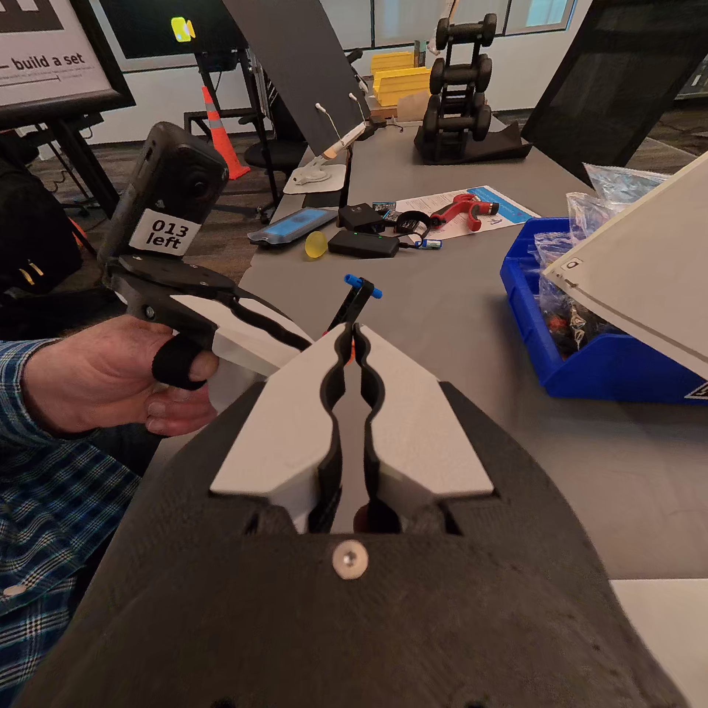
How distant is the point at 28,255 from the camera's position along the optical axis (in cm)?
113.5

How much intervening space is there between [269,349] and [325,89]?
860 mm

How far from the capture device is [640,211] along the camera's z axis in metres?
0.24

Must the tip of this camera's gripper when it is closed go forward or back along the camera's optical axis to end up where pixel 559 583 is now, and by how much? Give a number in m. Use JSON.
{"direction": "back", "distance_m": 0.102}

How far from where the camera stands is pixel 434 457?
0.07 meters

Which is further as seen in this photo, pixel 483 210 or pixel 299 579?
pixel 483 210

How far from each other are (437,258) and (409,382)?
48.5 cm

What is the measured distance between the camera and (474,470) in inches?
2.69

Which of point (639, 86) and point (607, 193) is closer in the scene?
point (607, 193)

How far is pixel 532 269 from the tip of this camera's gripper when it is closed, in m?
0.36

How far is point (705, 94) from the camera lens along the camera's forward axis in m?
3.42

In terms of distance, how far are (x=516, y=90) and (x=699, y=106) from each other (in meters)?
2.07

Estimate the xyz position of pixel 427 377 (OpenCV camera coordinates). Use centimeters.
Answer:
(2.4, 0.8, 9.8)

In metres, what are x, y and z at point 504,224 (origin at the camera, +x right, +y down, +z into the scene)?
(0.310, -0.267, 0.611)

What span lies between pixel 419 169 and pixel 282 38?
44.1 cm

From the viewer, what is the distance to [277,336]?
0.638ft

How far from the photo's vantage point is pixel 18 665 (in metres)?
0.18

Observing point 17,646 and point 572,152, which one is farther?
point 572,152

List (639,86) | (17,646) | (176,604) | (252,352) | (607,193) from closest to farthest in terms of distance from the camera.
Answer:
1. (176,604)
2. (252,352)
3. (17,646)
4. (607,193)
5. (639,86)

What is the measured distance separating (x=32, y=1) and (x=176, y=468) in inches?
28.56

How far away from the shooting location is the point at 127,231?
0.615 ft

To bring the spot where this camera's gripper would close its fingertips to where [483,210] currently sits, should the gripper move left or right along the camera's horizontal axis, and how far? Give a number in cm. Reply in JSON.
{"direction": "right", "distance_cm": 27.9}

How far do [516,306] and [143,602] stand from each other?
0.40m

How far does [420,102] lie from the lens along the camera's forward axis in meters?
1.19

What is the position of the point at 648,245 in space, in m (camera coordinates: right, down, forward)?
(0.212, -0.078, 0.213)

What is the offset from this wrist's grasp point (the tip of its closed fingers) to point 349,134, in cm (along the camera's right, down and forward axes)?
(-1.3, -54.2, 60.2)

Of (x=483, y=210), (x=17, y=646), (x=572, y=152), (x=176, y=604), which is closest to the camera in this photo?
(x=176, y=604)
